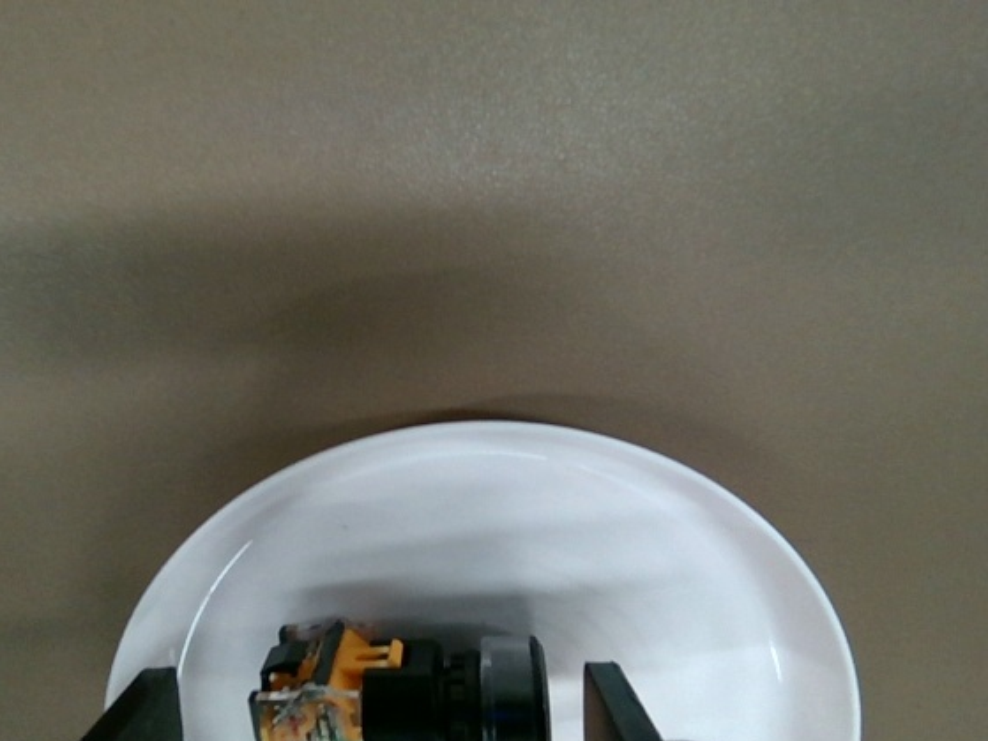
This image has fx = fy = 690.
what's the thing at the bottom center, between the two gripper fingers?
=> It's a black and orange electrical part that looks like a panel push-button switch.
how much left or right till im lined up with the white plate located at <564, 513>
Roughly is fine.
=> Right: 4 cm.
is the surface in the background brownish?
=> Yes, the background surface is a brownish tan.
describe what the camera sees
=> A black and orange switch-like electrical part lies on a white plate on a brown surface, with dark gripper fingers on either side of it.
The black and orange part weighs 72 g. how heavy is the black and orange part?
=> 72 g
